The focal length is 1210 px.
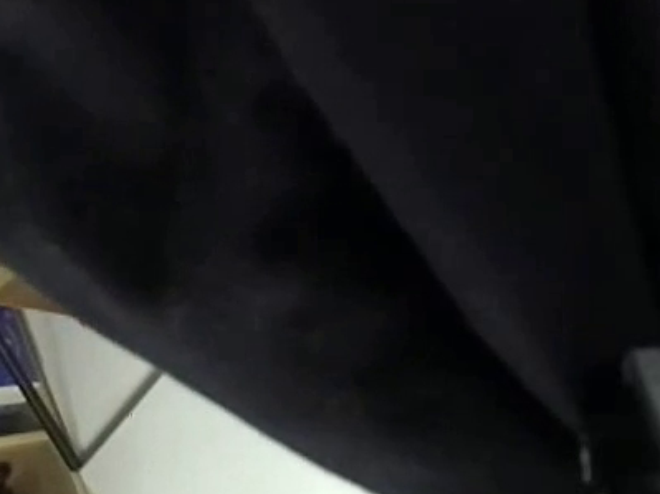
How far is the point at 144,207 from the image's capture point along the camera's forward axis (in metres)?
0.193

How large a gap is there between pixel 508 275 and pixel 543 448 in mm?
31

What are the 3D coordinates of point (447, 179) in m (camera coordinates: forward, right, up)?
(0.165, 0.016, 0.009)

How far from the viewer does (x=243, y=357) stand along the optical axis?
18.8 cm

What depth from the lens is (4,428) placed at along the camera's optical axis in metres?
3.106

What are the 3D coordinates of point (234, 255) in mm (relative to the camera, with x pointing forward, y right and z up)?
(186, -14, -1)

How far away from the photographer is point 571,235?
0.166 m

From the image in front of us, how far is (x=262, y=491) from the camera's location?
2324 millimetres

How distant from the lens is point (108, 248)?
193mm

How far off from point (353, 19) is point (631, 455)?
0.067 meters

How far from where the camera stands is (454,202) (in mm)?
165

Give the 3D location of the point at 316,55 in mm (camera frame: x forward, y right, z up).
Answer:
(164, -1, 26)

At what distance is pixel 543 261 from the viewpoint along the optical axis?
16.7 cm

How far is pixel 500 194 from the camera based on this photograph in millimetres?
166
